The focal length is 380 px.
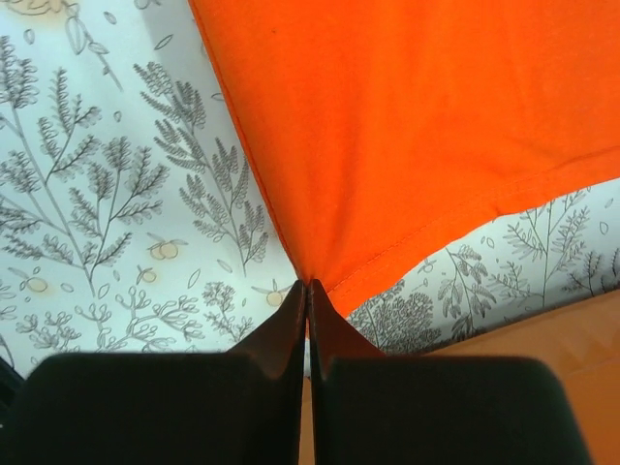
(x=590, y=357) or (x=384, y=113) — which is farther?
(x=590, y=357)

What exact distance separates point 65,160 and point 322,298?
0.13 metres

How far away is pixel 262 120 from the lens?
15.8 centimetres

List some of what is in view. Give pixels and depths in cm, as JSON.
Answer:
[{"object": "orange t-shirt", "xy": [436, 116], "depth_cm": 17.5}]

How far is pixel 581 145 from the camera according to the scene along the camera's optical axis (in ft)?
0.65

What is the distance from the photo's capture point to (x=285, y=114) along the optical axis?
0.517ft

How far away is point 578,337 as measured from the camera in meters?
0.22

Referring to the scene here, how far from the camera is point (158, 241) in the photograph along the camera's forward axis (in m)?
0.19

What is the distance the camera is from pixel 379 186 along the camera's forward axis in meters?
0.19

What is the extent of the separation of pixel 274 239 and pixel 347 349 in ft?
0.41

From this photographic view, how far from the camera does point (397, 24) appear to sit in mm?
150

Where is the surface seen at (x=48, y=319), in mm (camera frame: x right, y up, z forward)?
(-143, -45, 205)

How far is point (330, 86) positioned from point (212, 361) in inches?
5.71

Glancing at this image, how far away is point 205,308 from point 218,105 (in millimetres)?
115

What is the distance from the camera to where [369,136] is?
173 millimetres

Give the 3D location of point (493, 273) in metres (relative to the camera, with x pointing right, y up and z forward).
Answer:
(0.116, -0.023, 0.241)

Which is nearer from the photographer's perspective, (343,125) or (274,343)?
(274,343)
